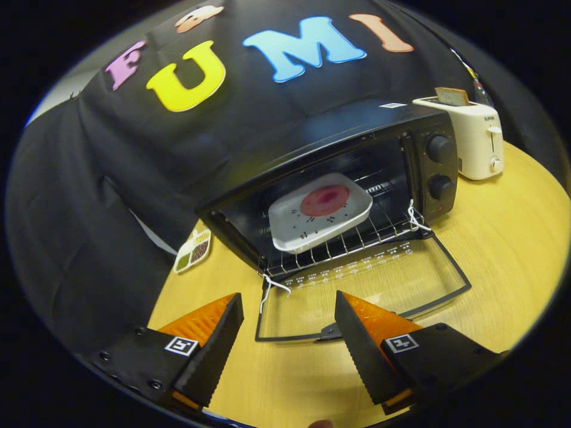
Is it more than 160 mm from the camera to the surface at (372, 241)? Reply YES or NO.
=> YES
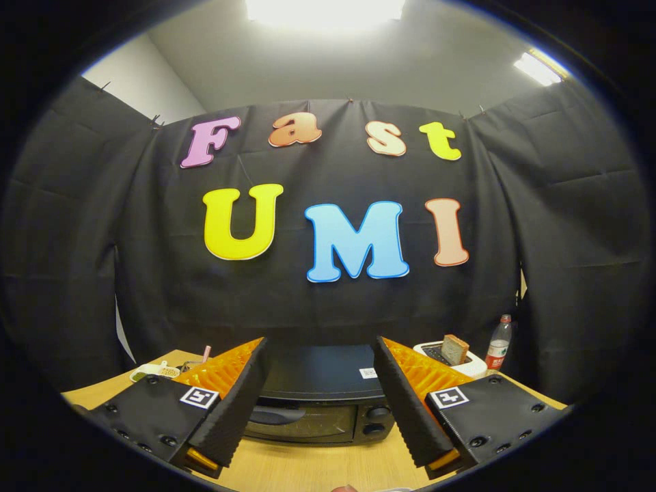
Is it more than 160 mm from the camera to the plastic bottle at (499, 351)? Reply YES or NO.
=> YES
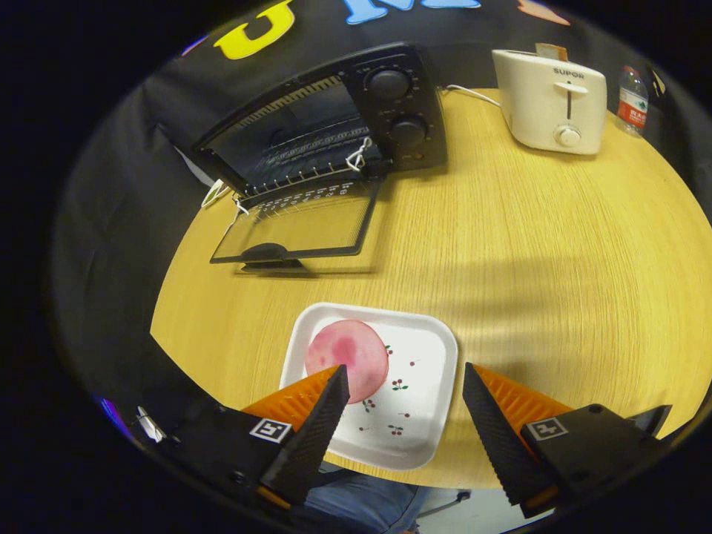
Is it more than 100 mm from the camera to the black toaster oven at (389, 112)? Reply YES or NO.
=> YES
